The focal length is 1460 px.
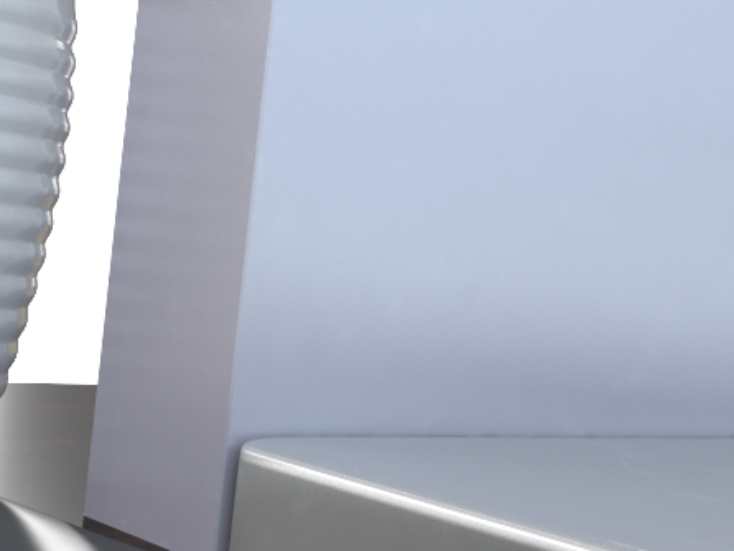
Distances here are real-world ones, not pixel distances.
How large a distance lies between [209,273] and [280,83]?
0.28 ft

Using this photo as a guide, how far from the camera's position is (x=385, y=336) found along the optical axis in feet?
2.14

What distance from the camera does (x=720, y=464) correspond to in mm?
689

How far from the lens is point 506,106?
0.69 m

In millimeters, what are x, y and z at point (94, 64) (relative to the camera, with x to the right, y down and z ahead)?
(-1311, -1018, 6945)

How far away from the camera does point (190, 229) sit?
2.04 ft

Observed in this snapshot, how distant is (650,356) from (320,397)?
0.23 metres

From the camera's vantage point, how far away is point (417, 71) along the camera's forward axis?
651 mm

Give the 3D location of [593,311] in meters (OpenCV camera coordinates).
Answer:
(0.11, 0.02, 0.75)

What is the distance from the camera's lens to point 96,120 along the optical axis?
6899mm

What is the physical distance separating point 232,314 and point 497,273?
6.1 inches

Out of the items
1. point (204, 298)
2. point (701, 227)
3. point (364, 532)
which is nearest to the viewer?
point (364, 532)

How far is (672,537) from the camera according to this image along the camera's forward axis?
0.47 meters

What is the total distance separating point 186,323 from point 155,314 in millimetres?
24

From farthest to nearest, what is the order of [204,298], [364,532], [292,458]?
[204,298]
[292,458]
[364,532]

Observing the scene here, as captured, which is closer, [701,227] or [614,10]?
[614,10]

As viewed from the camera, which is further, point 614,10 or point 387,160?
point 614,10

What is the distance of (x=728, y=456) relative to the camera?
73cm

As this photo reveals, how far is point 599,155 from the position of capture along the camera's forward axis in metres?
0.74

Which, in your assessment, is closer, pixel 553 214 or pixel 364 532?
pixel 364 532

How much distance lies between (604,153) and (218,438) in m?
0.26

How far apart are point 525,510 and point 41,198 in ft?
1.00

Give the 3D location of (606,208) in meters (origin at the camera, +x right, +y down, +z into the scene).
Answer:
(0.12, -0.03, 0.75)
